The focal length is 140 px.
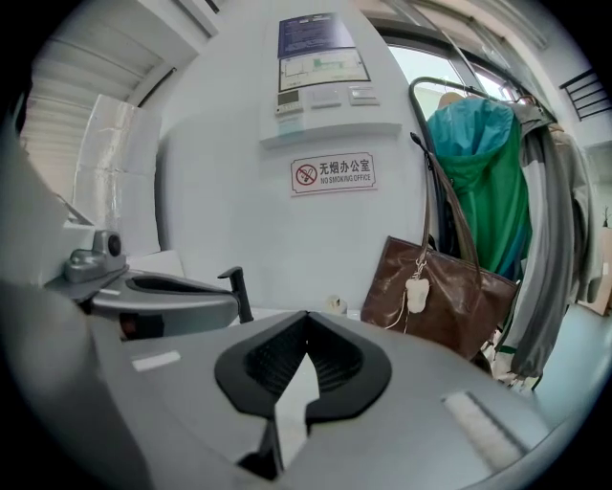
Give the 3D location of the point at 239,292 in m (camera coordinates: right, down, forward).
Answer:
(-0.194, 0.142, 0.374)

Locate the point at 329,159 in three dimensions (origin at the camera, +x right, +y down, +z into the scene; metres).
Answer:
(0.062, -0.241, 0.386)

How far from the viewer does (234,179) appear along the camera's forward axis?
442 millimetres

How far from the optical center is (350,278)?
1.372 ft

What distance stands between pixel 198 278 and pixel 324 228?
0.56 m

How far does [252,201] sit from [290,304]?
1.189 feet

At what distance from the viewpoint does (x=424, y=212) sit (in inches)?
12.85

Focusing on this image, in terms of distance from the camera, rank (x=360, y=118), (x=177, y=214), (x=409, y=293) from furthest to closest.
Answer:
(x=177, y=214) > (x=360, y=118) > (x=409, y=293)

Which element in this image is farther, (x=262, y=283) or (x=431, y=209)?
(x=262, y=283)

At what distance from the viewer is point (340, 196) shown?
0.40m

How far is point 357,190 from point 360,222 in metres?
0.09

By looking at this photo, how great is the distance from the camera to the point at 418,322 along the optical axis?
25.9 centimetres

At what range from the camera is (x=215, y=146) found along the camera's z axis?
43.4cm

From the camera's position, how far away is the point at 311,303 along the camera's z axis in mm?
449

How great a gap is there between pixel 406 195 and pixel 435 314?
309mm

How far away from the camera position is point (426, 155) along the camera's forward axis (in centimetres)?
28.7

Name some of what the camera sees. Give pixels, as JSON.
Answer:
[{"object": "control panel", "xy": [289, 102]}]

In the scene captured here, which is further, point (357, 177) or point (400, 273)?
point (357, 177)
